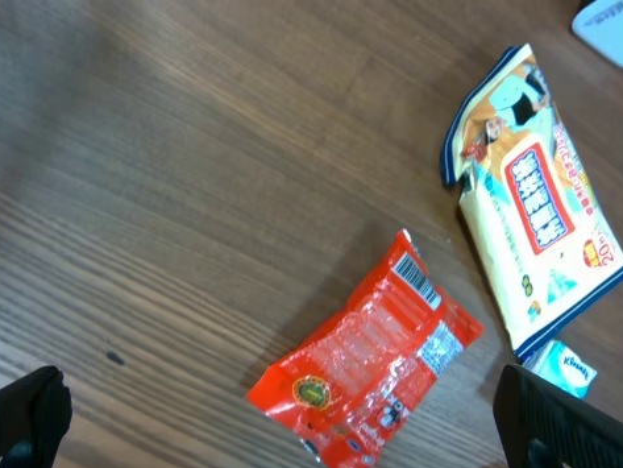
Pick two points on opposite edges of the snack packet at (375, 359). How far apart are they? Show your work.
Real span ≈ 15.0 cm
Edge pixels: (301, 437), (442, 290)
Apparent span = √((442 - 301)² + (437 - 290)²) = 204 px
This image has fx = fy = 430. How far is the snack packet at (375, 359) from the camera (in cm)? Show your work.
Distance from the camera = focal length × real span / apparent span = 430 × 15.0 / 204 = 31.6 cm
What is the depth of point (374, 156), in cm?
33.7
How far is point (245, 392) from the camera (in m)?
0.31
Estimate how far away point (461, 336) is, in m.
0.32
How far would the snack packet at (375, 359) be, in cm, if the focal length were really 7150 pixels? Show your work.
Distance from the camera = focal length × real span / apparent span = 7150 × 15.0 / 204 = 525.7 cm
